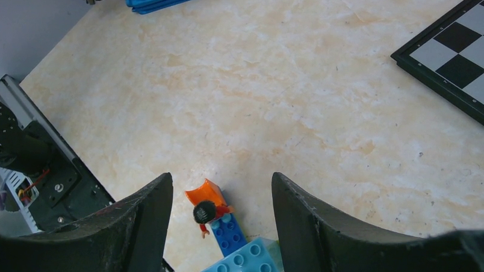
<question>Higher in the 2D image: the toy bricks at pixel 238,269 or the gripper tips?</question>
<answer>the gripper tips</answer>
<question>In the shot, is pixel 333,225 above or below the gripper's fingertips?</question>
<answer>below</answer>
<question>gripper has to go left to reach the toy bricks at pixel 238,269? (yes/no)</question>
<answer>no</answer>
